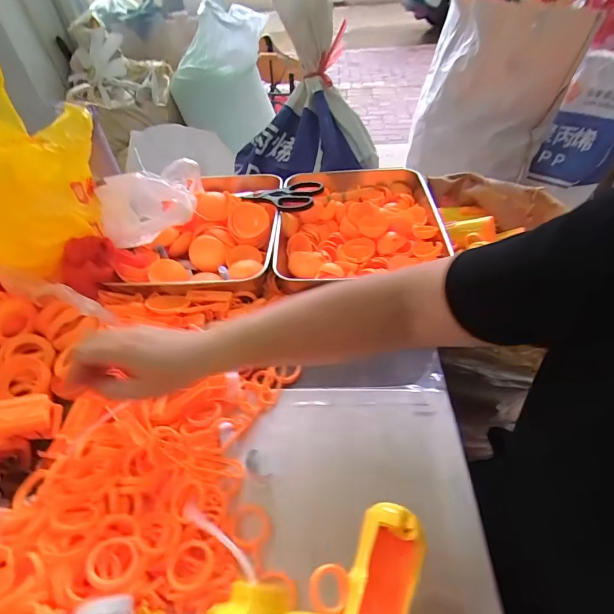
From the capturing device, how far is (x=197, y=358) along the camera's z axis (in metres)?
0.332

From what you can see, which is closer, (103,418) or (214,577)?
(214,577)

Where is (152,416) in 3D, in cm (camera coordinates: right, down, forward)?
(-16.1, 11.4, 39.2)

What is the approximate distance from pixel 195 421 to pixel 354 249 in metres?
0.316

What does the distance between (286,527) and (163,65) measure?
2.155 m

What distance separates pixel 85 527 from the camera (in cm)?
29.6

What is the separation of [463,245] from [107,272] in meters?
0.633

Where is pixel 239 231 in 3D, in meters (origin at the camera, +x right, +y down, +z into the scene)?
(-0.104, -0.116, 0.577)

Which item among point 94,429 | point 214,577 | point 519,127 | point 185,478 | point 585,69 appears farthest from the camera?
point 585,69

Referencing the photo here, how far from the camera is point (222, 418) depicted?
38.7cm

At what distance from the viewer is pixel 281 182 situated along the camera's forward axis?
67.9cm

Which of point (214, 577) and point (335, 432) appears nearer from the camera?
point (214, 577)

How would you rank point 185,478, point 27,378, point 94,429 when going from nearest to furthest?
point 185,478
point 94,429
point 27,378

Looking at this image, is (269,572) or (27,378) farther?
(27,378)

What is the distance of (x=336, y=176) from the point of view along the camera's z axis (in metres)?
0.692

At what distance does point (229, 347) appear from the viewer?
1.104 ft

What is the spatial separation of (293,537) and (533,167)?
172.9 centimetres

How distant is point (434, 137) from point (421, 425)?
1245 mm

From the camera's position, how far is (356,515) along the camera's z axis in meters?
0.324

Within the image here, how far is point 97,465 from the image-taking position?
0.346 m

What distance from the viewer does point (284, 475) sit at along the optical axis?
0.353 metres

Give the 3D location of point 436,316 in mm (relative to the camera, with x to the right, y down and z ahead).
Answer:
(114, 8, 331)

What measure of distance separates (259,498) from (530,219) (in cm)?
76.2
